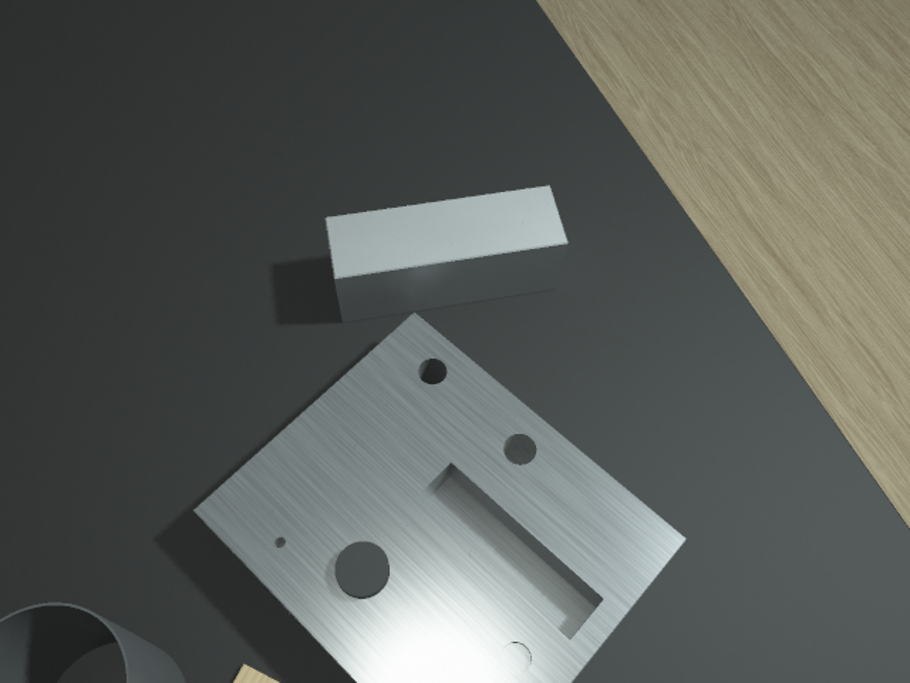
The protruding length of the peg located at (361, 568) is 0.7 cm.
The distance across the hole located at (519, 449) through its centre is 1.8 cm.
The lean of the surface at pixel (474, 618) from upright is 90°.
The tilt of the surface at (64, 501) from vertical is 90°.
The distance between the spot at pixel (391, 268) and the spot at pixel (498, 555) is 16.9 cm.
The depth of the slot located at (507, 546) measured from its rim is 2.3 cm.
